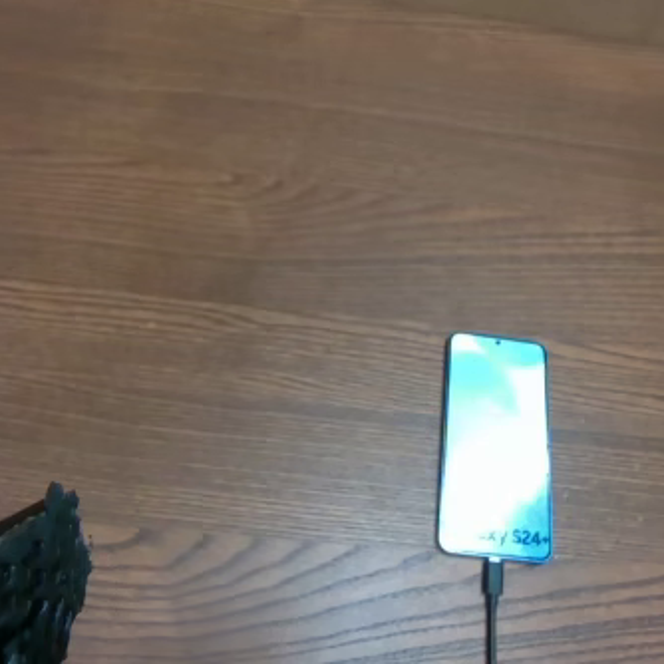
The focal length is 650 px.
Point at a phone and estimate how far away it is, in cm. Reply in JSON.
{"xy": [498, 468], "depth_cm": 43.9}
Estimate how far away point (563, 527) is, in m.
0.434
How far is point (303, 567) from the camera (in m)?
0.397
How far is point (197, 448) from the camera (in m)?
0.422
